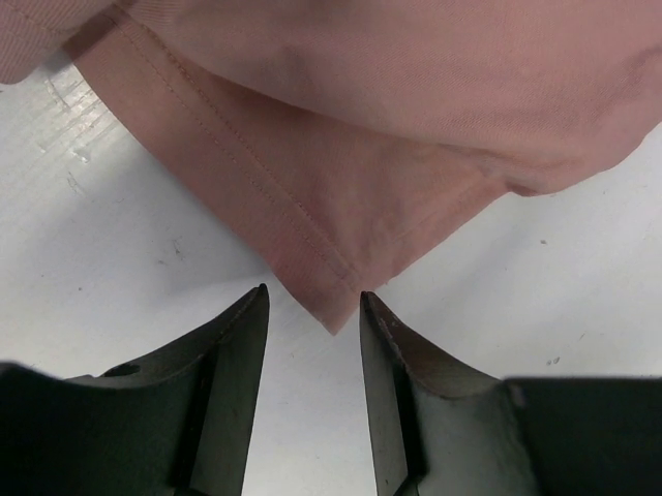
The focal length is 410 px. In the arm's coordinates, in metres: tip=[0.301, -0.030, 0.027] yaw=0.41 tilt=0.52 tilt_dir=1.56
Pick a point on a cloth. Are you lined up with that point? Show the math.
Cloth: at (345, 129)
Spot straight below the gripper: (305, 276)
Offset right in the image ≈ 0.016 m
Offset up in the image ≈ 0.059 m
Image right, in the arm's axes = (cos(yaw), sin(yaw)) = (cos(0.41), sin(0.41)) = (0.917, 0.399)
Image up, in the arm's axes = (-sin(yaw), cos(yaw)) = (-0.399, 0.917)
Move = offset right × image right + offset up × image up = 0.016 × (0.917, 0.399) + 0.059 × (-0.399, 0.917) = (-0.009, 0.060) m
Goal = tip + move = (0.301, -0.030) + (-0.009, 0.060) = (0.292, 0.030) m
Length of the move = √((-0.009)² + 0.060²) = 0.061 m
Lined up (within 0.02 m)? 0.061 ≥ 0.02, so no
